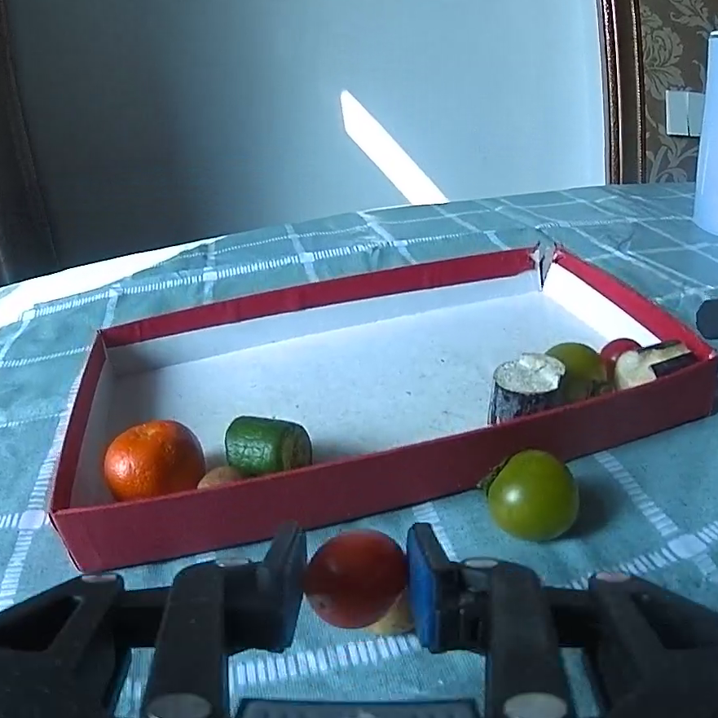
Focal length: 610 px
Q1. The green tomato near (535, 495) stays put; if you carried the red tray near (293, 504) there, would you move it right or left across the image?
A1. right

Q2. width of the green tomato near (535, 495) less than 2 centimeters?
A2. No.

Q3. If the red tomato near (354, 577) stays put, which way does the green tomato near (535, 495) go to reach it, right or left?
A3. left

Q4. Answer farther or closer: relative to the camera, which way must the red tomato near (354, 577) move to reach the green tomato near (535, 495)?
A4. farther

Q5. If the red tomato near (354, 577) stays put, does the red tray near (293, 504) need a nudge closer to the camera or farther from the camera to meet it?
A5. closer

